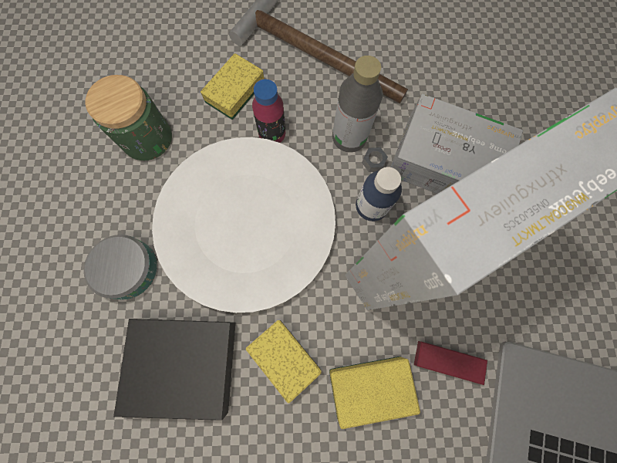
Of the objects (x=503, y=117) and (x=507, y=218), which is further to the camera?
(x=503, y=117)

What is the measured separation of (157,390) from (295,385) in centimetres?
16.5

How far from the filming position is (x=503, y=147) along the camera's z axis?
0.485 metres

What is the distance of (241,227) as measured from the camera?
507 millimetres

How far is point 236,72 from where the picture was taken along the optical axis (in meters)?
0.544

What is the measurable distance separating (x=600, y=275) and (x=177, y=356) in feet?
1.948

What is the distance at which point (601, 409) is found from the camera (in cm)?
44.9

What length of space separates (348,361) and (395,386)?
0.068 metres

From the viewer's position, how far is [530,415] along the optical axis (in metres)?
0.446

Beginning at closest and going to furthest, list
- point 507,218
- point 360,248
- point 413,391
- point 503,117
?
point 507,218
point 413,391
point 360,248
point 503,117

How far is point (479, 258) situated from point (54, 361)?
1.729 ft

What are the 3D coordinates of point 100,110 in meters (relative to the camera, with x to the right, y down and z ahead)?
(-0.259, -0.151, 0.437)

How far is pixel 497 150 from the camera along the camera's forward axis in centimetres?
48.4

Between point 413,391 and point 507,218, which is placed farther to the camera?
point 413,391

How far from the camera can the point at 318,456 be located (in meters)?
0.440

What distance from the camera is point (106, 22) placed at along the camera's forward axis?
59.5 centimetres

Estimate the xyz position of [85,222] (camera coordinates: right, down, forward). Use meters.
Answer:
(-0.324, -0.013, 0.508)

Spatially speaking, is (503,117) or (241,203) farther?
(503,117)

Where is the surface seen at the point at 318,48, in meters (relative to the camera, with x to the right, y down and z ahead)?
(0.015, -0.294, 0.563)

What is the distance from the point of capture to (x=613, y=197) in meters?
0.536

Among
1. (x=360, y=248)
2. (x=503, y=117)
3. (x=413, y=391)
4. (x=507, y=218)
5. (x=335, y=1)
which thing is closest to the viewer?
(x=507, y=218)

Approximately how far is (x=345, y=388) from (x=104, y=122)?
44.3 cm

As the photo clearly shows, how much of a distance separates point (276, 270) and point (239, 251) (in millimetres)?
60
